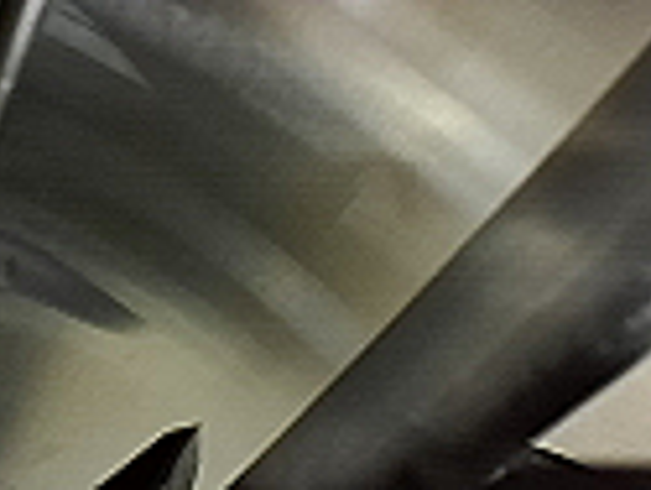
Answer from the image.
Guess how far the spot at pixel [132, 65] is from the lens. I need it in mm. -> 127 millimeters.
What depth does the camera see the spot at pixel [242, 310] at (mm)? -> 220 millimeters.
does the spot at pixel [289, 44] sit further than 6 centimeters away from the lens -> Yes.
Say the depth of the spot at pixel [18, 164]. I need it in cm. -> 13.4 centimeters.
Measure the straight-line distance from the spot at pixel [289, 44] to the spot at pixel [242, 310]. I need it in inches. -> 4.8 inches.
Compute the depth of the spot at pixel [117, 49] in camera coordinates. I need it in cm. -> 12.3 centimeters.
